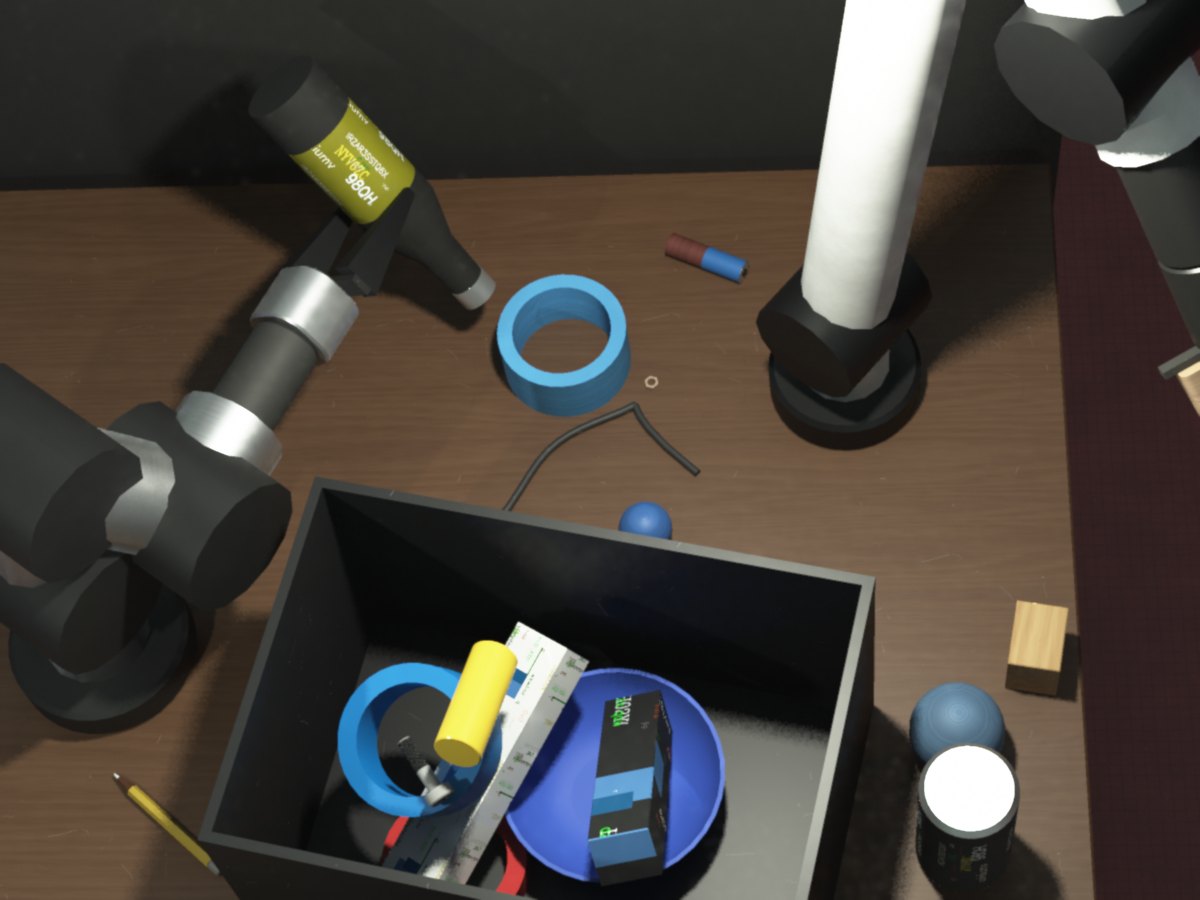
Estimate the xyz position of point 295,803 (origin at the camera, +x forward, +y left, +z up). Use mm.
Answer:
(1768, 211, -245)

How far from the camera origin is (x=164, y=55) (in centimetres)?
197.4

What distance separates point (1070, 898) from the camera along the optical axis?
1752mm

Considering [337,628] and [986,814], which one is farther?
[337,628]

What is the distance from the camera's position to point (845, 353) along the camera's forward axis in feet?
5.919

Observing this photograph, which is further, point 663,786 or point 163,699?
point 163,699

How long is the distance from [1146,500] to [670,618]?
1.011 m

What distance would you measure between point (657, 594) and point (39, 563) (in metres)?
0.410

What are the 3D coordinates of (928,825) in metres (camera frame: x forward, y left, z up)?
(1.676, -0.216, -0.247)

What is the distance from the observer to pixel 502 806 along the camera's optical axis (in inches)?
68.79

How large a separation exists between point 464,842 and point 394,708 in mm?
164

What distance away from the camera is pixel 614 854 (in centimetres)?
163.9

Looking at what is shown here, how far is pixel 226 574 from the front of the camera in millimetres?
1743

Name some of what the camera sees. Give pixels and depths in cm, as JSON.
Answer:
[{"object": "bolt", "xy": [426, 774], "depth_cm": 167.2}]

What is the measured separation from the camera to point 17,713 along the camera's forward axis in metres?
1.888

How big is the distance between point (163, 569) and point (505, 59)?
50.6 cm

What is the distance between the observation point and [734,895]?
177.1cm
